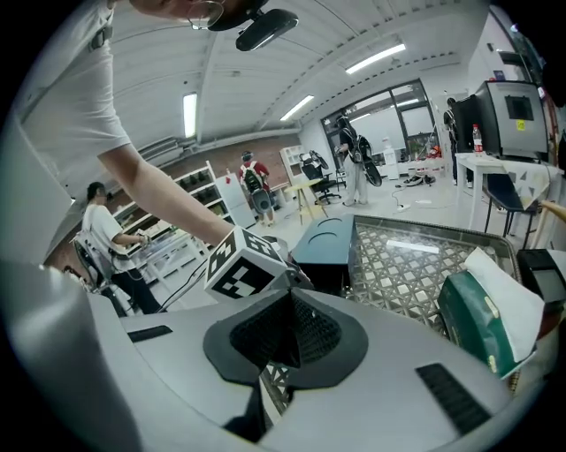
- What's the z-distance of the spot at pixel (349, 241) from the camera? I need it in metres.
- 0.31 metres.
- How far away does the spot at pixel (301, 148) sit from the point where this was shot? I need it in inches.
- 192 inches.
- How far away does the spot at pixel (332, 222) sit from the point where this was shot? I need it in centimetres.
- 42 centimetres.
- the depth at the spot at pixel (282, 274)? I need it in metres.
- 0.16 metres.
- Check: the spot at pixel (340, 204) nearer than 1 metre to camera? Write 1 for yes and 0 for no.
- 0
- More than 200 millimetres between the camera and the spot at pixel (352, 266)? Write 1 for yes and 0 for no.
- 1
